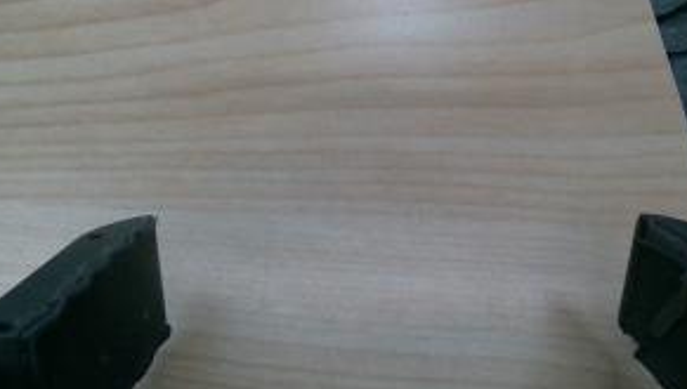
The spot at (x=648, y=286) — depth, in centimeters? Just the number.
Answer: 8.0
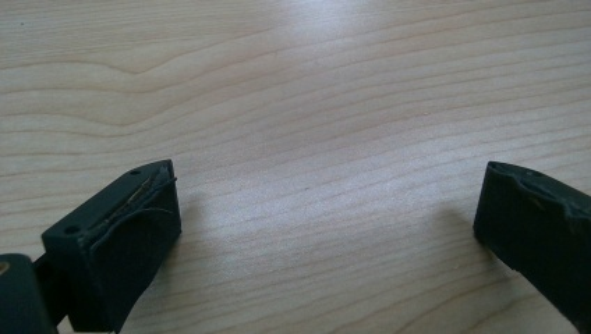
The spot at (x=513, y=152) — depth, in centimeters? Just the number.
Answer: 10.6
